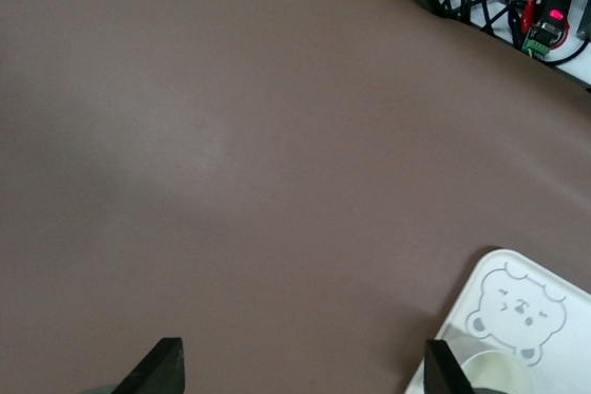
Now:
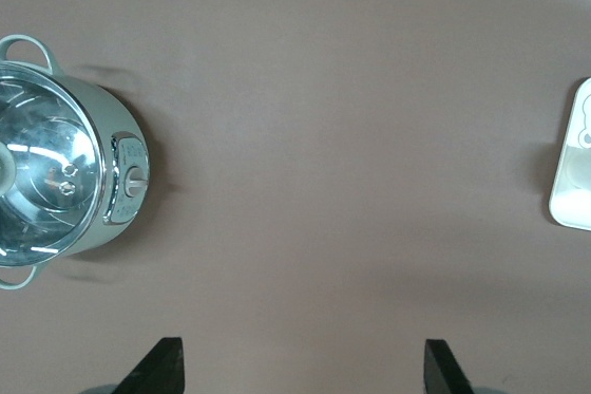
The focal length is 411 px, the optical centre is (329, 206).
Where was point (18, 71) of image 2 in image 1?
out of view
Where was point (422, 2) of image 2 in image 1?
[325, 88]
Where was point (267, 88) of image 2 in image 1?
[102, 122]
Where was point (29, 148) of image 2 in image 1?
out of view
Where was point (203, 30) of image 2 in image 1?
[51, 26]
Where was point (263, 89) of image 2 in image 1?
[96, 121]
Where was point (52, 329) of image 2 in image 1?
out of view
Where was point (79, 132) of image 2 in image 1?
out of view
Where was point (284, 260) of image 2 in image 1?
[37, 347]
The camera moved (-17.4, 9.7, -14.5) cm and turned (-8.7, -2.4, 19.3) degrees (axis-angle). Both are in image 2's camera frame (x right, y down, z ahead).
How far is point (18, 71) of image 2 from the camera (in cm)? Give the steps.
Same point in image 1: out of view, so can't triangulate
Depth by eye ~ 46.4 cm
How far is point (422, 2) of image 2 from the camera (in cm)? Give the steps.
Same point in image 1: (325, 88)
Lens distortion: small
Without the rotation = (325, 88) rotated by (8.7, 2.4, -19.3) degrees = (290, 24)
Disparity in x = 290 - 422 = -132 px
Pixels from centre = 290 - 329 = -39 px
Depth = (focal length * move right - pixels from centre * move ahead) / disparity = (411 * (-17.4) - (-39) * (-14.5)) / (-132) = (-7151.4 - 565.5) / (-132) = -7716.9 / (-132) = 58.5 cm
